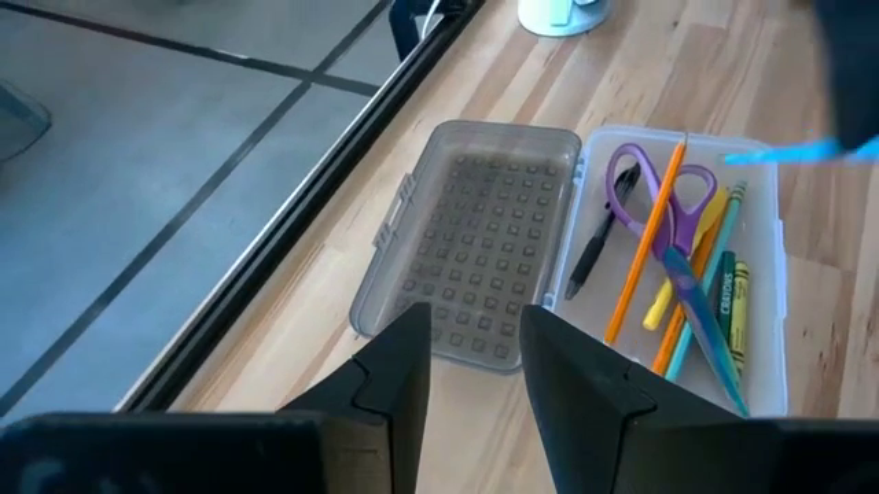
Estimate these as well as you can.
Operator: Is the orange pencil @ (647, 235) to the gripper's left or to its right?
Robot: right
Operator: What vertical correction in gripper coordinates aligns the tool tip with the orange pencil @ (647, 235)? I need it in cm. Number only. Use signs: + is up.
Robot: -3.9
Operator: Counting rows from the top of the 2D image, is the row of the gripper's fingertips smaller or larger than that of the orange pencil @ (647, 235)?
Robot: larger
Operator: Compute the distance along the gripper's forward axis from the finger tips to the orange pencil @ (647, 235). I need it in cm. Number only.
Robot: 19.9
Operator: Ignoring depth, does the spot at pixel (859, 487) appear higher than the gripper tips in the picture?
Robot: no
